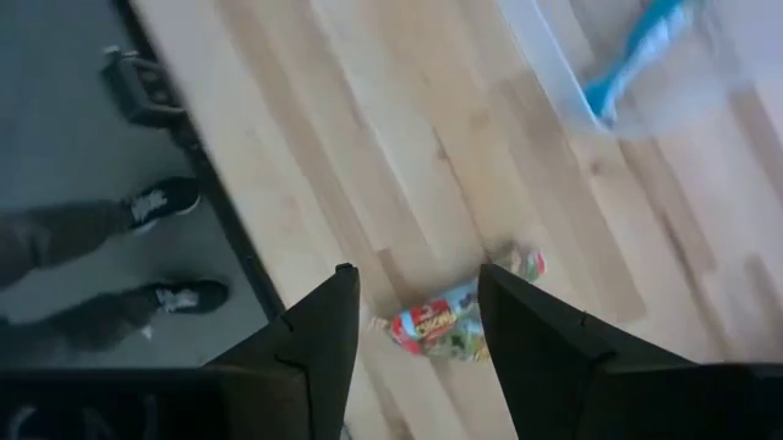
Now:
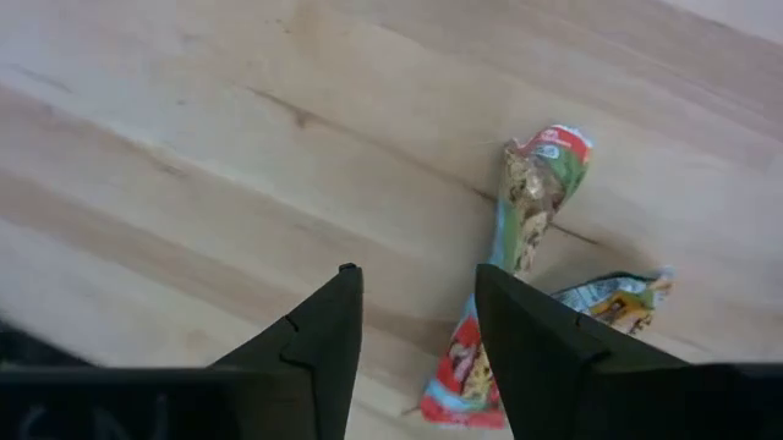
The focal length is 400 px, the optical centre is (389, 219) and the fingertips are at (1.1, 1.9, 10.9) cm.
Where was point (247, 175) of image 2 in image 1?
[392, 154]
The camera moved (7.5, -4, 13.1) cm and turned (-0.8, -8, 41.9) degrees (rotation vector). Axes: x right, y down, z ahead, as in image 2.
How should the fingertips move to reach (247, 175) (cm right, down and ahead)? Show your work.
Same point in image 1: (392, 154)
Lens distortion: small
Without the rotation = (392, 154) rotated by (0.8, 8, -41.9) degrees = (397, 144)
Parallax in x = 397 - 247 = 150 px
Pixels from centre = 397 - 389 = 8 px
Depth = (focal length * move right - pixels from centre * move ahead) / parallax = (400 * 7.5 - 8 * 13.1) / 150 = (3000 - 104.8) / 150 = 2895.2 / 150 = 19.3 cm
Right of the camera = (x - centre x) * depth / focal length = (247 - 389) * 19.3 / 400 = -6.9 cm
Down from the camera = (y - centre y) * depth / focal length = (175 - 219) * 19.3 / 400 = -2.1 cm
From the fingertips = (right, down, depth) - fingertips = (-6.9, -2.1, 19.3) - (1.1, 1.9, 10.9) = (-8.0, -4.0, 8.4) cm
If I closed now, would that point be between the fingertips? no
